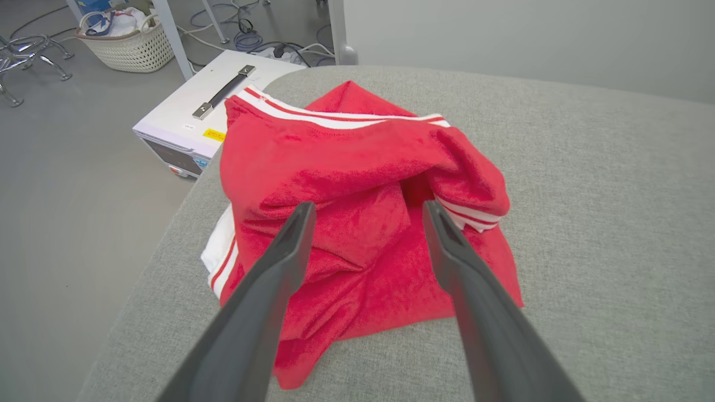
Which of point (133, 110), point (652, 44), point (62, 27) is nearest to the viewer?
point (652, 44)

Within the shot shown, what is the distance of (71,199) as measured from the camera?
2.296 feet

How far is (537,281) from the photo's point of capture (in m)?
0.175

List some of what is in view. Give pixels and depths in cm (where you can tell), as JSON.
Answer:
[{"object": "white box", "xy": [219, 110]}, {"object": "pale woven basket", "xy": [131, 47], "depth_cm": 89.0}]

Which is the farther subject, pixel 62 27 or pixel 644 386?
pixel 62 27

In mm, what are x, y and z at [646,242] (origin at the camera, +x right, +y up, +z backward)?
(206, -35, -183)

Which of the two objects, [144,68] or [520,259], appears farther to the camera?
[144,68]

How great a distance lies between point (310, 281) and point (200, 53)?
1.202 m

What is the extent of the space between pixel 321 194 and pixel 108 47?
1247 millimetres

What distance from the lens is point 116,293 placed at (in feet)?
1.826

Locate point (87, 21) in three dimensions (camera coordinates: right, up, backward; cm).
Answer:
(-98.3, 62.7, -93.6)

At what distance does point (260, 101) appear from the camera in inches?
8.15

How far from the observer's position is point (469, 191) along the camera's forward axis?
160 millimetres

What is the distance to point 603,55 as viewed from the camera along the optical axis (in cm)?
45.2

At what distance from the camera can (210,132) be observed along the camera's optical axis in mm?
552

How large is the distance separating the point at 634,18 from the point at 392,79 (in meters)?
0.425

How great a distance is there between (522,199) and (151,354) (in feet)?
0.942

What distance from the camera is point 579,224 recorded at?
194 millimetres
